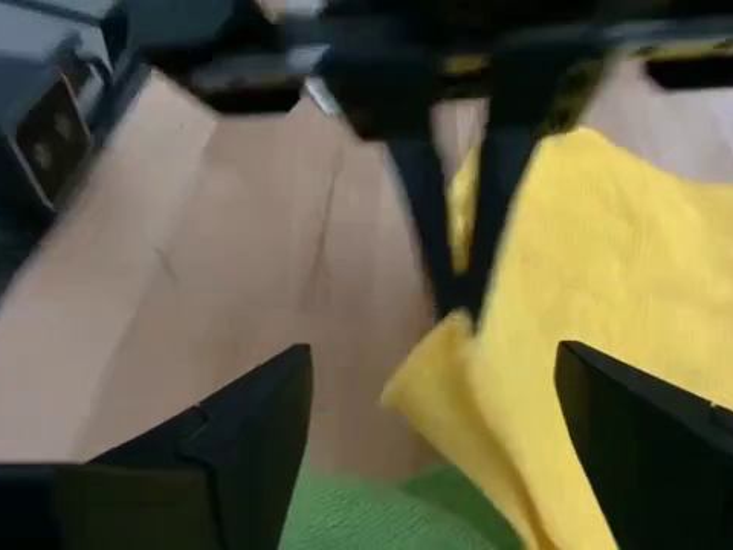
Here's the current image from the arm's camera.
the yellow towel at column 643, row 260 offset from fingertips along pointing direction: 0.17 metres
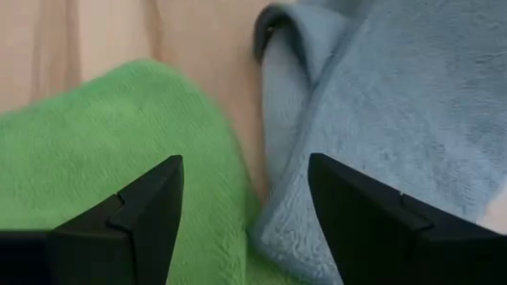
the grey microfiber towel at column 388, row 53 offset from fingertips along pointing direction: 0.08 metres
